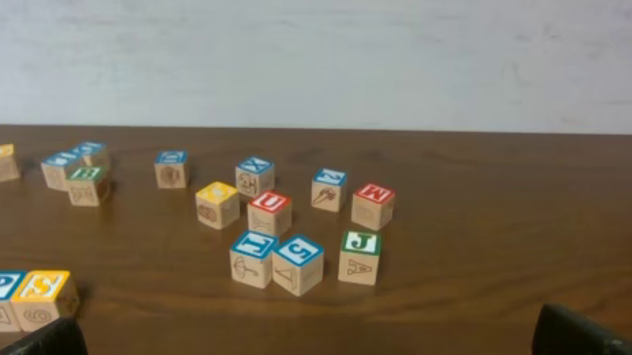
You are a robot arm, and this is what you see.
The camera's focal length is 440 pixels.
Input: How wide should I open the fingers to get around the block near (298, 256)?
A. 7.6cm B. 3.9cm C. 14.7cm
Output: B. 3.9cm
